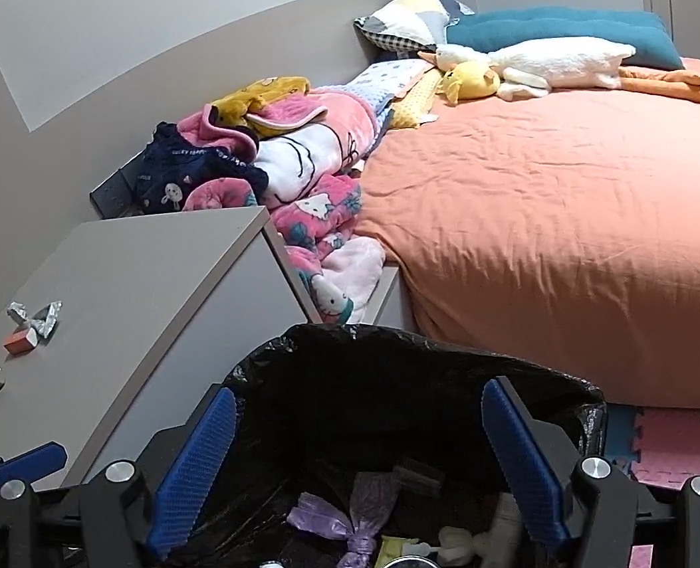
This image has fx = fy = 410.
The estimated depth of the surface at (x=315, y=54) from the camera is 133 cm.
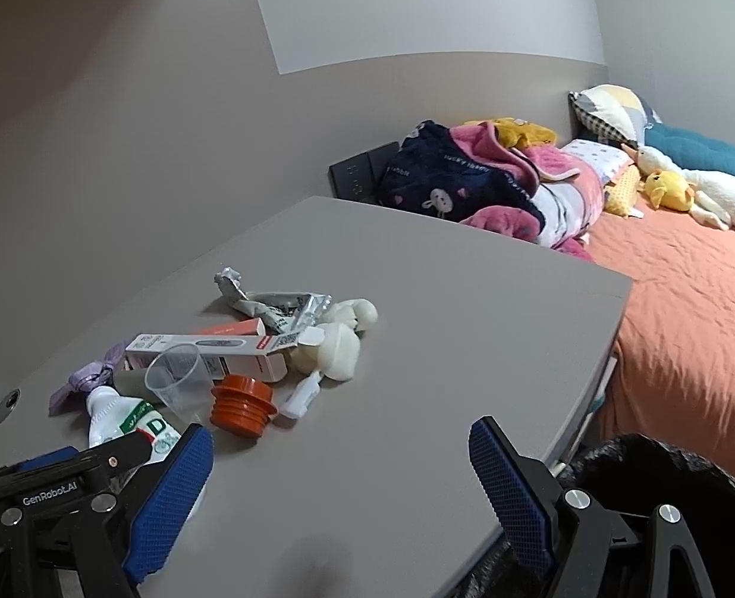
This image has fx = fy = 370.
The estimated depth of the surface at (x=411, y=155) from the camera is 62 cm.
